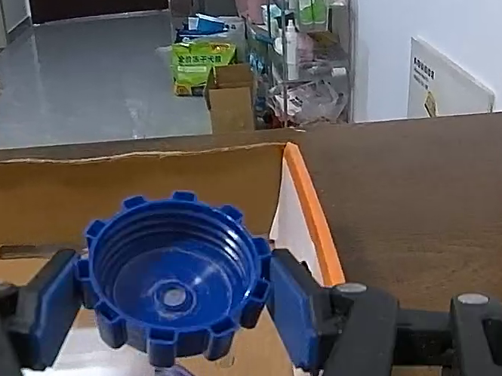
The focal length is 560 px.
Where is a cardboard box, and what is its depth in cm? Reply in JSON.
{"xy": [229, 84], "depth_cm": 208.6}
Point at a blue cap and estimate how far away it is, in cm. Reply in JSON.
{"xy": [174, 275], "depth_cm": 15.6}
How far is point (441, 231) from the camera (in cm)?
33.8
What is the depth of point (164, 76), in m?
3.10
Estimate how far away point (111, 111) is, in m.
2.71
